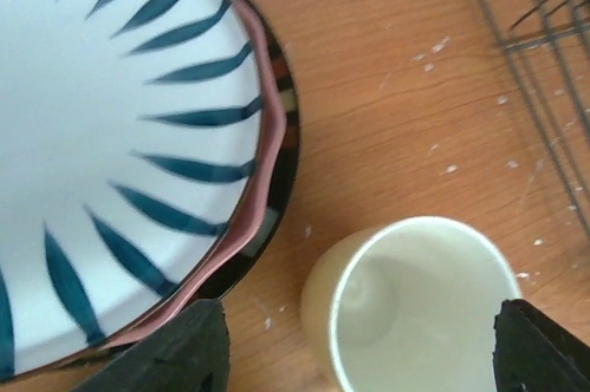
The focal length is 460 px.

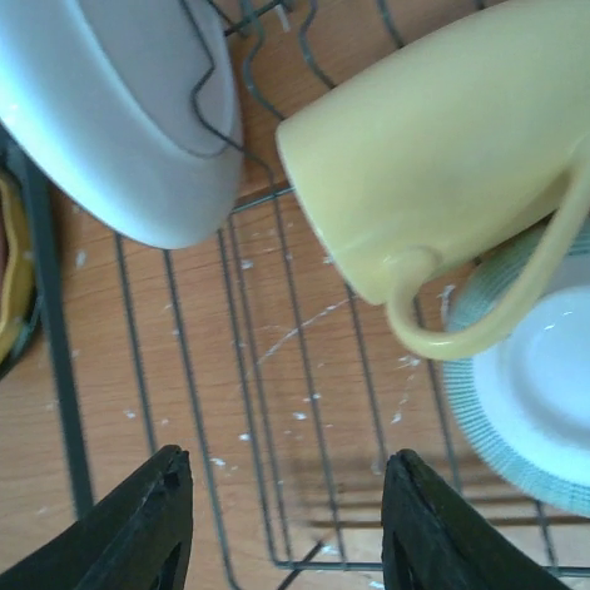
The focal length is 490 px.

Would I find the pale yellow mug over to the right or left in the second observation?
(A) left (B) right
(B)
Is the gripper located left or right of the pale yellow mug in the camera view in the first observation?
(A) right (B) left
(B)
